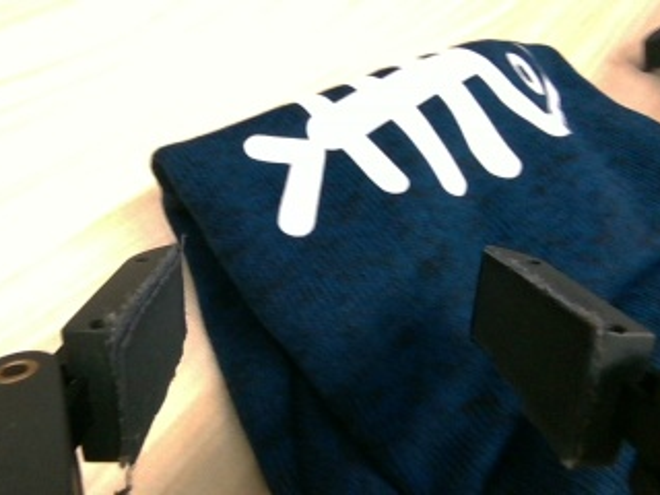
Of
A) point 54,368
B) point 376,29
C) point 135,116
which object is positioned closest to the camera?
point 54,368

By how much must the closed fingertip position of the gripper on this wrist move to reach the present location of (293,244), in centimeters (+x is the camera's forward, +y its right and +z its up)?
(1.5, -1.0, 0.8)

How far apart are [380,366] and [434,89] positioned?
3.99 inches

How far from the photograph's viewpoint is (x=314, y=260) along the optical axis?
12.8 cm

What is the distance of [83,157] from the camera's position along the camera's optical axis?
16.3 cm

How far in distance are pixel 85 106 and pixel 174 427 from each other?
0.13 metres

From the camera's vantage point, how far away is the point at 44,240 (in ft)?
0.47

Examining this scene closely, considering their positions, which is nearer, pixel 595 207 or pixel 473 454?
pixel 473 454

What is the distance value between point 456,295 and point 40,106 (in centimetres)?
17.3

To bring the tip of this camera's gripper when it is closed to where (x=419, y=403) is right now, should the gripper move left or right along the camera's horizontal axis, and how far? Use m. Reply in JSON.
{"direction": "right", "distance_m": 0.024}

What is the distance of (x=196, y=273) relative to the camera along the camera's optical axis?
0.15 m

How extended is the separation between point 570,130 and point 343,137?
93 mm

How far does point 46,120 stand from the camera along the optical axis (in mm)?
168

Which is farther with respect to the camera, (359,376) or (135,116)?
(135,116)

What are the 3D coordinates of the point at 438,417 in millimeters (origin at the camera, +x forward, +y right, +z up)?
(118, 28, -44)

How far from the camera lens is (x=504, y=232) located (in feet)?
0.47

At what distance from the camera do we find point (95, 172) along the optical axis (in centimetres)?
16.2

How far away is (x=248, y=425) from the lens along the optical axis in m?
0.13

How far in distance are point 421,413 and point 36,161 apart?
0.519ft

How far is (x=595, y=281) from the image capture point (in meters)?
0.13

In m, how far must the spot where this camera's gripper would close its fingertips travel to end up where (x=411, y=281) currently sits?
0.03

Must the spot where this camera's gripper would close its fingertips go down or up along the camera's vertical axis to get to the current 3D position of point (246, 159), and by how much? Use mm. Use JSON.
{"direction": "up", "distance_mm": 35}

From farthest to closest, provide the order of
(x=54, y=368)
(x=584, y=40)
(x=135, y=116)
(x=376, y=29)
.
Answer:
(x=584, y=40) → (x=376, y=29) → (x=135, y=116) → (x=54, y=368)

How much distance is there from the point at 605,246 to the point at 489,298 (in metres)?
0.07

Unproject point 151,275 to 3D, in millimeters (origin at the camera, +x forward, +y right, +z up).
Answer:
(81, -33, -5)

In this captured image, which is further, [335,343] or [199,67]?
[199,67]

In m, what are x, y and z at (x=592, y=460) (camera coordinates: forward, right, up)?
(0.073, 0.041, -0.033)
